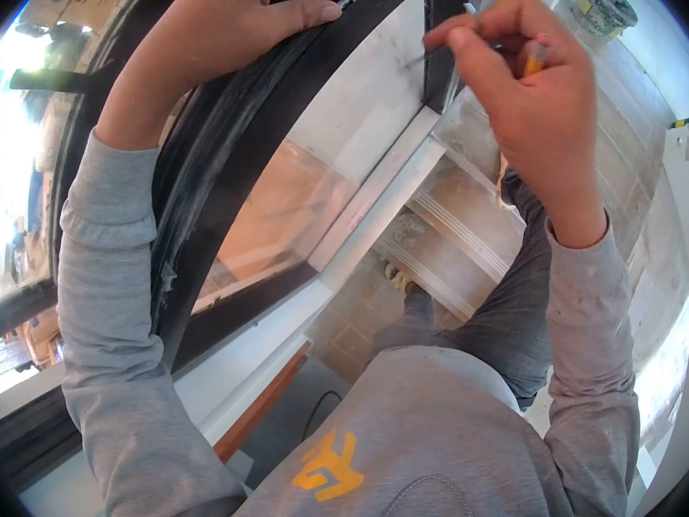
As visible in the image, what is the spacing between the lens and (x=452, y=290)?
115.1cm

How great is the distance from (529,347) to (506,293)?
0.105 metres

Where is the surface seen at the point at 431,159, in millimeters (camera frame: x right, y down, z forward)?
(306, -350, 852)

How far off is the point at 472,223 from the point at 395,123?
51.2 cm

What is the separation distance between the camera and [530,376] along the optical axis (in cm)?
33.4

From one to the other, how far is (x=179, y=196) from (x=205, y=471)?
0.238 metres

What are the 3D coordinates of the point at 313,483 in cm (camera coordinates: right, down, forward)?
(-2.5, 18.0, 15.3)

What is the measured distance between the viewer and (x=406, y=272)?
1.229 metres

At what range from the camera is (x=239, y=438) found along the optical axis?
2.805ft

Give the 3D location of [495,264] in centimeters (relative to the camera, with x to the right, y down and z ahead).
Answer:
(63.0, 2.5, 97.4)

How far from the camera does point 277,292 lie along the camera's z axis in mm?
903

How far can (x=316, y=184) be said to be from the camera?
989 mm

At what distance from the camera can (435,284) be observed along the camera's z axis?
3.822ft

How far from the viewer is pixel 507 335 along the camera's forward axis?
1.206 feet

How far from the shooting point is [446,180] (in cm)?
97.9
